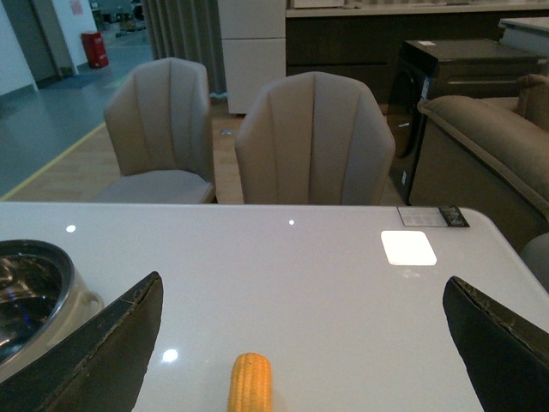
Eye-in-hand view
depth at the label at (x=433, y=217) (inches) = 29.4
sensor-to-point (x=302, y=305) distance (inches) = 21.6
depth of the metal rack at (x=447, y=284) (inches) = Not in frame.
